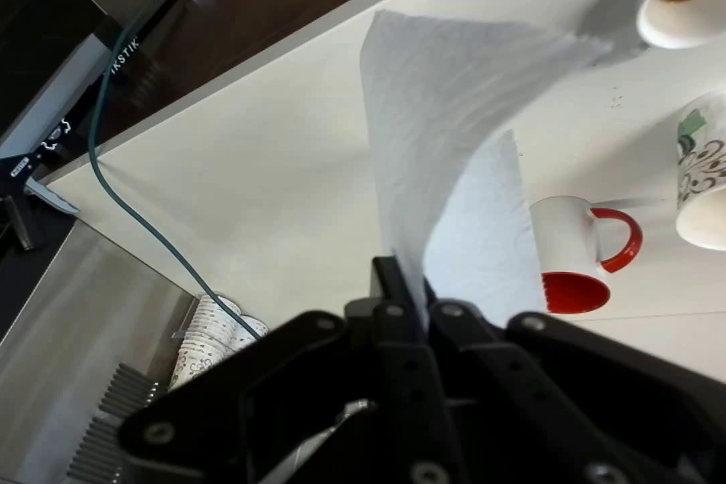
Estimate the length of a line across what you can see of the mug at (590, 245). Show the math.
Actual size ~ 11.9 cm
Edges: (582, 198), (601, 305)
Apparent size = sqrt((601 - 582)**2 + (305 - 198)**2) = 109 px
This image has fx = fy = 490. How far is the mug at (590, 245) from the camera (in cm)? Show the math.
Depth = focal length * actual size / apparent size = 490 * 11.9 / 109 = 53.5 cm
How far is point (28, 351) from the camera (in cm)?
80.6
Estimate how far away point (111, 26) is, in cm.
158.5
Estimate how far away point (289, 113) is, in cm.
55.8
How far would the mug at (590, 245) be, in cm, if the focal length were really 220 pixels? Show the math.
Depth = focal length * actual size / apparent size = 220 * 11.9 / 109 = 24.0 cm
